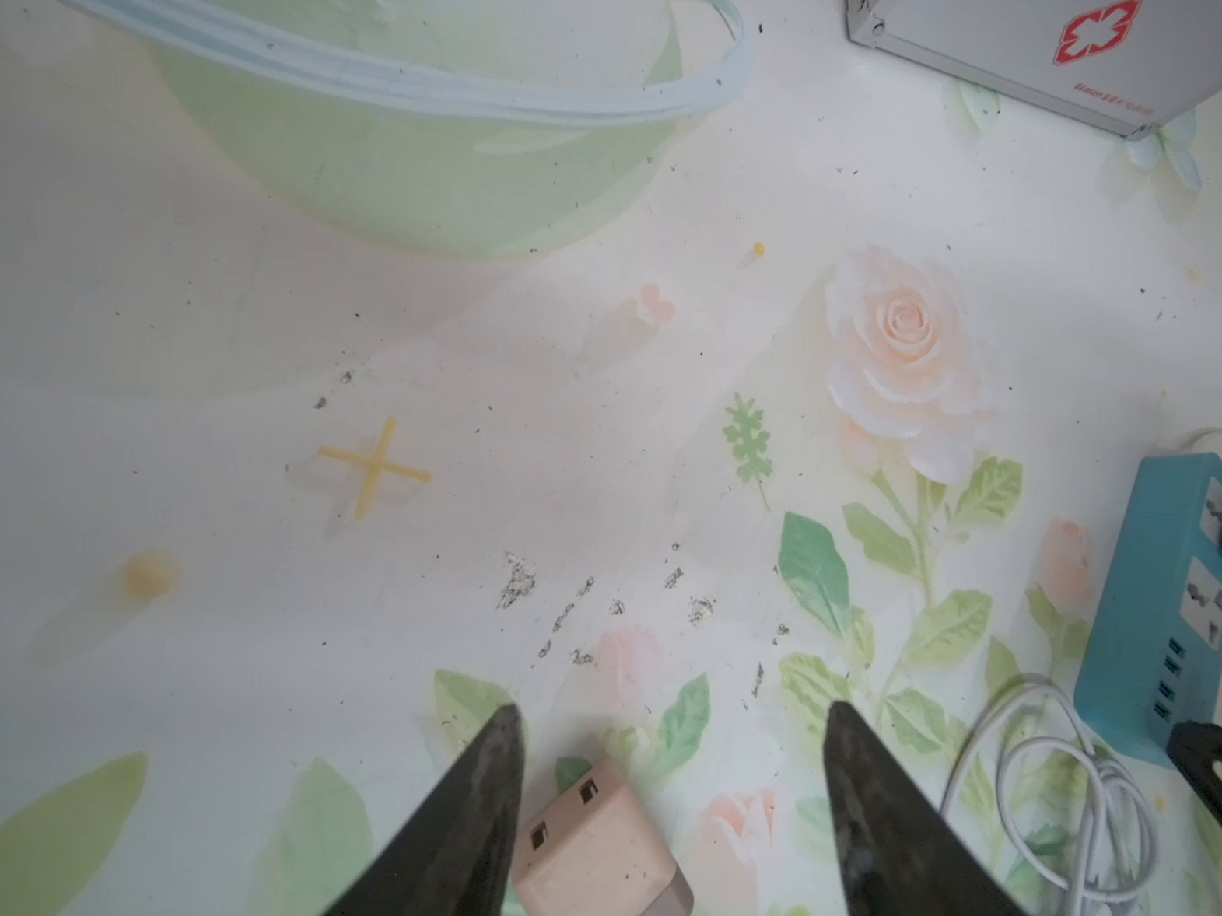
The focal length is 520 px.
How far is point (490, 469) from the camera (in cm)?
18.9
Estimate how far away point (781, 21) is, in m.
0.274
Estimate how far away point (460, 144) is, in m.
0.204
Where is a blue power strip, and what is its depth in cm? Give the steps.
Location: (1155, 655)
Opposite edges: (1128, 756), (1215, 455)
Span in pixels = √((1215 - 1128)² + (756 - 455)²) = 313 px
Real span ≈ 16.5 cm
Distance = focal length × real span / span in pixels = 520 × 16.5 / 313 = 27.4 cm
